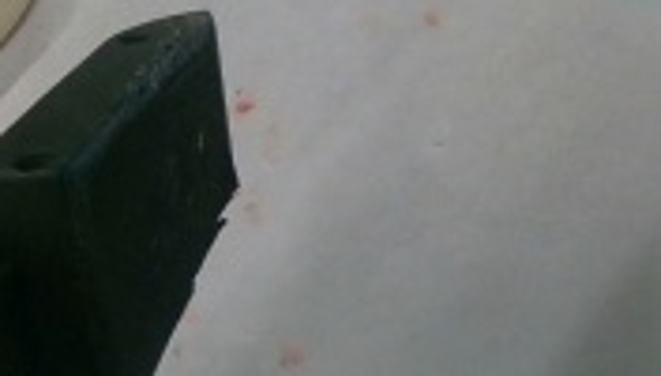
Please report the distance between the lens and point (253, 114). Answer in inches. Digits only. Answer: 7.2
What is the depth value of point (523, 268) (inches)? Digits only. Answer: 5.7
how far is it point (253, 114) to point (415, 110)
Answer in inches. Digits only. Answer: 1.5
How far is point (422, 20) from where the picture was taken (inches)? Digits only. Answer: 6.9
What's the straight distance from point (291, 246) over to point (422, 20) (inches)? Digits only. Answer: 2.2
